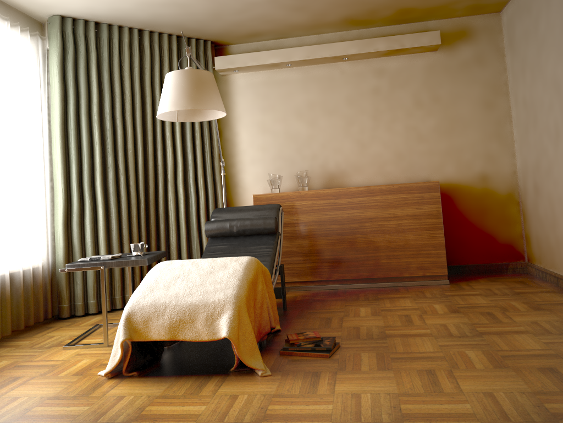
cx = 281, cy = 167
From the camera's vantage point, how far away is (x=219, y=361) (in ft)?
8.44

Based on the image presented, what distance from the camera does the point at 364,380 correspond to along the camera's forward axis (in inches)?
84.9

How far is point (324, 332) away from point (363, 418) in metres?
1.19

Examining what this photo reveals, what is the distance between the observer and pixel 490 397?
6.22ft

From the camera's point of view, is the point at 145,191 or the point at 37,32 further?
the point at 145,191

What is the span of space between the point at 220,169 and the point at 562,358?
10.8ft

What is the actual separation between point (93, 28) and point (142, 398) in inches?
125

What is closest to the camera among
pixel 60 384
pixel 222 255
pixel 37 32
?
pixel 60 384

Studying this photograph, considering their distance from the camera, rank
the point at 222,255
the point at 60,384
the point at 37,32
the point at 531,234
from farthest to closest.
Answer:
the point at 531,234, the point at 37,32, the point at 222,255, the point at 60,384

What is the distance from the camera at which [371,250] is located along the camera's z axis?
170 inches

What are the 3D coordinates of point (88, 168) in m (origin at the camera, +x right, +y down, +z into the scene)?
(-1.60, 0.00, 4.04)

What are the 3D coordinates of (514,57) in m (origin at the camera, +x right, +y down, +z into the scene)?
(2.11, -1.00, 4.40)

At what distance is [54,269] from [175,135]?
61.2 inches

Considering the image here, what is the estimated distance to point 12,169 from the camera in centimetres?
353

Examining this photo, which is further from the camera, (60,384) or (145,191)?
(145,191)

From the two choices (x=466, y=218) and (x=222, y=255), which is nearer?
(x=222, y=255)

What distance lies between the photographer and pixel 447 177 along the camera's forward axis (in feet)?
15.3

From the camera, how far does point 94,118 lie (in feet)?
13.5

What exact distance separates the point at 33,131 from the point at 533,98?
4.04 metres

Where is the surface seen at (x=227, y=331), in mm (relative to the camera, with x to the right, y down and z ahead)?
(-253, 765, 2267)

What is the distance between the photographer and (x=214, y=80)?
10.3 ft

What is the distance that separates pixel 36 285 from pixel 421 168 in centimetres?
349

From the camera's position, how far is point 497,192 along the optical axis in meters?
4.59
